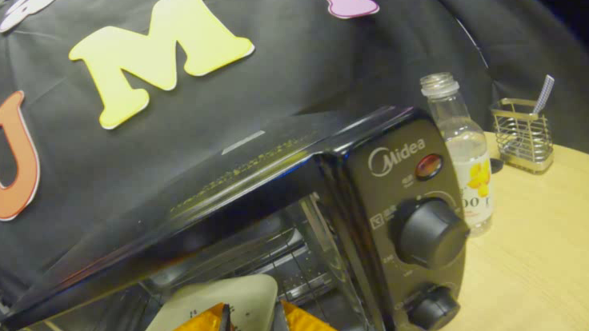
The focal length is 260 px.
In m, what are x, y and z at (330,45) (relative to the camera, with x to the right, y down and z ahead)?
(0.091, -0.304, 0.517)

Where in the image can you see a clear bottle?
[459, 144]

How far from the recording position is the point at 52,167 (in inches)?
14.56

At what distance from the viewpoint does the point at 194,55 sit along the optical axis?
454 millimetres

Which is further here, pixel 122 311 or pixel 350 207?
pixel 122 311

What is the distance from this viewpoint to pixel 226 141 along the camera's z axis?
478mm

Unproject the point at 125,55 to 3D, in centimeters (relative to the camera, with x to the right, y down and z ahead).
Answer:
(-33.2, -28.5, 41.3)

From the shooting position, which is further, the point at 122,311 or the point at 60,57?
the point at 60,57

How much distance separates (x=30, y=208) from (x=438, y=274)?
2.342 feet

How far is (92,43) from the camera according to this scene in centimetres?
38.4

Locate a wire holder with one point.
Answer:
(523,136)

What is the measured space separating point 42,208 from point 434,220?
2.190ft

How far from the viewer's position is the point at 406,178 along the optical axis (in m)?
0.102

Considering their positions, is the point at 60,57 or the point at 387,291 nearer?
the point at 387,291

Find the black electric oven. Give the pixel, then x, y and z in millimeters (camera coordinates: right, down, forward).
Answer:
(415, 215), at (54, 22, 104)

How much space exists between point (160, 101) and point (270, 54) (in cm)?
24.5

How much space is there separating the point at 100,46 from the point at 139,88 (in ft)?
0.578

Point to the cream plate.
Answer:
(248, 295)

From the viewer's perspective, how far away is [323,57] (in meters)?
0.515

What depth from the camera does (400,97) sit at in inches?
22.45

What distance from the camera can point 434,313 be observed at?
0.116 m
